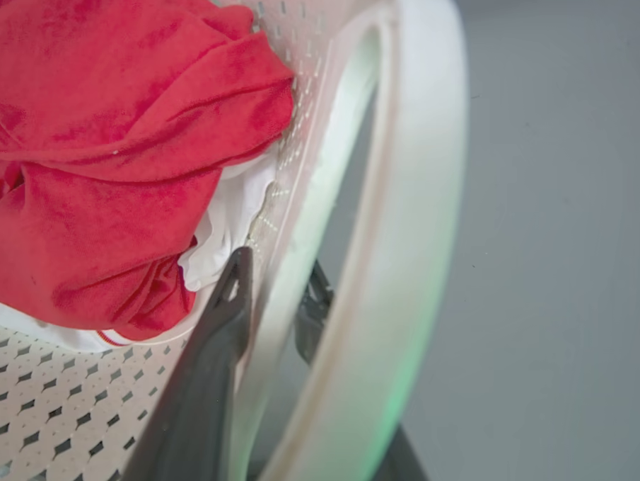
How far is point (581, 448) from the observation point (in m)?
0.434

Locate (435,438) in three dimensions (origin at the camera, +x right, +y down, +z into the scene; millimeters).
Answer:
(131, 226, 418)

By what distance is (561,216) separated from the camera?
0.476 m

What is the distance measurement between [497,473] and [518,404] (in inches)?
3.17

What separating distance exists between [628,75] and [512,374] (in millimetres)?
422

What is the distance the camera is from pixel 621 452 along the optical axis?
0.430m

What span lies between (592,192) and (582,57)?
7.06 inches

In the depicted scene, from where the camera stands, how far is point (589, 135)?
48.9 cm

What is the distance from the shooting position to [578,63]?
49.1 centimetres

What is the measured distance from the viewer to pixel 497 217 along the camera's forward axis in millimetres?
464

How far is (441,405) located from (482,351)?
80mm

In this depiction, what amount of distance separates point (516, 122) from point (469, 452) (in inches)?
15.84

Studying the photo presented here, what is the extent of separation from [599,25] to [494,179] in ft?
0.859

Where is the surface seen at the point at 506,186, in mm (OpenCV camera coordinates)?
(230, -67, 469)

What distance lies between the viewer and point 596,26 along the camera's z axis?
1.628 feet

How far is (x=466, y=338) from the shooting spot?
0.438m

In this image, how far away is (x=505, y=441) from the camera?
1.401 ft

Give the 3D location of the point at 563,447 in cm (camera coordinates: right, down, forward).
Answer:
(28.0, 23.8, 43.3)
